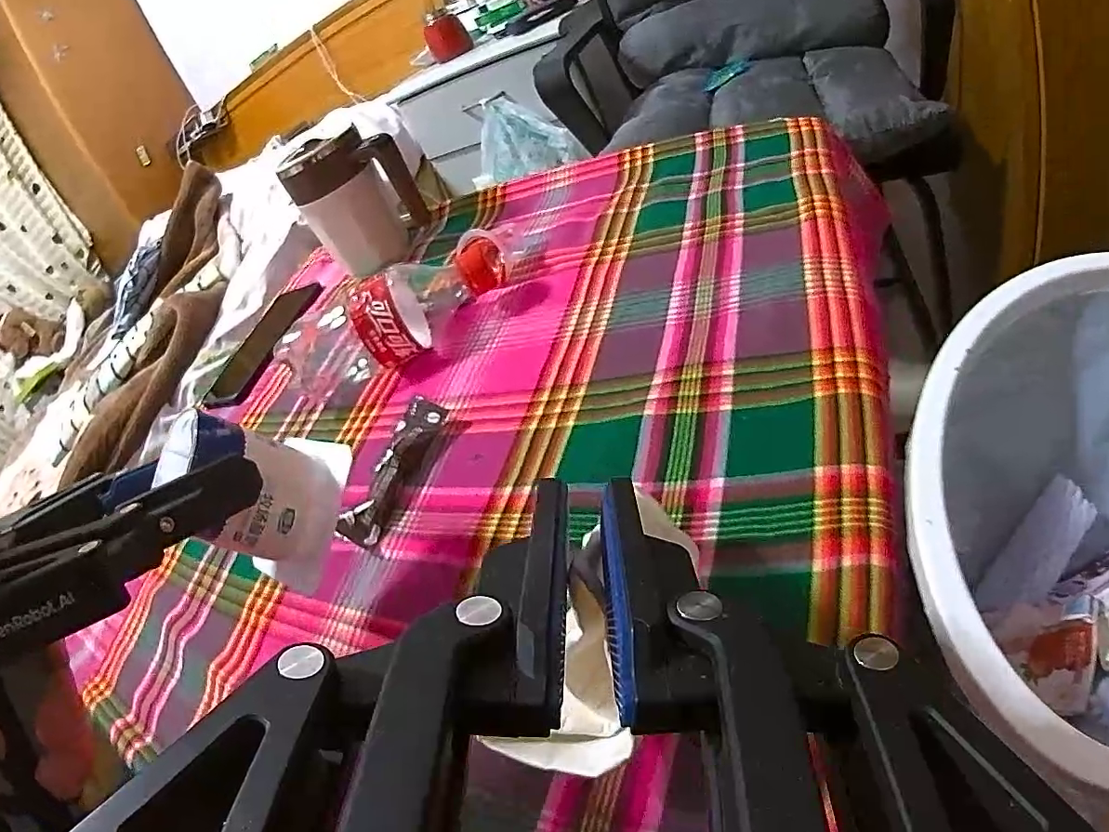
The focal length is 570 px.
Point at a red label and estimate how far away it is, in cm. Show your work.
Position in the image: (378, 323)
Edges: (358, 281), (402, 364)
Size in the image = sqrt((402 - 358)^2 + (364 - 281)^2) = 94 px
True size ≈ 6.0 cm
Distance = focal length * true size / size in the image = 570 * 6.0 / 94 = 36.4 cm
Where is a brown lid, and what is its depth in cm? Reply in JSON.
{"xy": [321, 165], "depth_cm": 43.9}
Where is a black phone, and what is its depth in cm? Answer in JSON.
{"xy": [244, 370], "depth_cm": 48.1}
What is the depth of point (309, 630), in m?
0.234
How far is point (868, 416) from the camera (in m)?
0.205
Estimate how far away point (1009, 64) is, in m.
0.381
